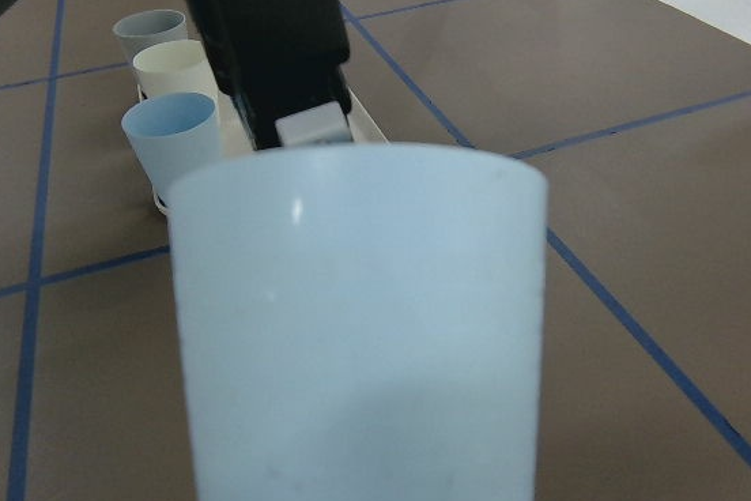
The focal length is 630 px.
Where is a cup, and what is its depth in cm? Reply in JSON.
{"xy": [355, 346], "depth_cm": 12.2}
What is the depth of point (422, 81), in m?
0.72
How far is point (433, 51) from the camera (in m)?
0.78
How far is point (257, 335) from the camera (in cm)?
12.5
